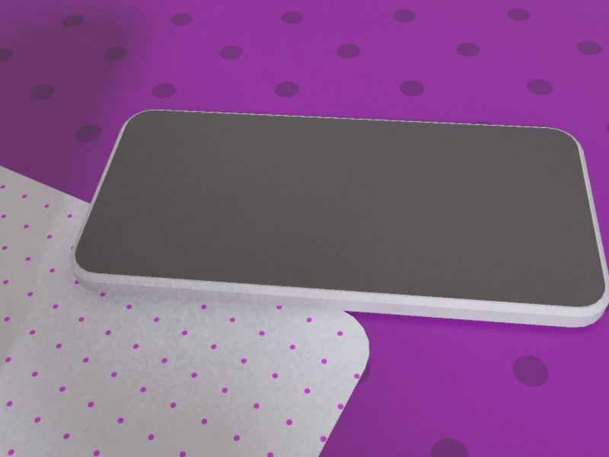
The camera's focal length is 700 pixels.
The depth at the phone at (348, 217) is 20 centimetres.
From the viewpoint of this photo, the surface at (428, 173) is 21 centimetres away.
The camera is separated from the surface at (219, 153) by 22 centimetres.
In the real scene, the surface at (589, 209) and the phone at (348, 217) are separated by 7 centimetres, point to point.
Of the surface at (589, 209) and the surface at (201, 118), the one sitting further away is the surface at (201, 118).
From the viewpoint of this photo, the surface at (472, 84) is 25 centimetres away.
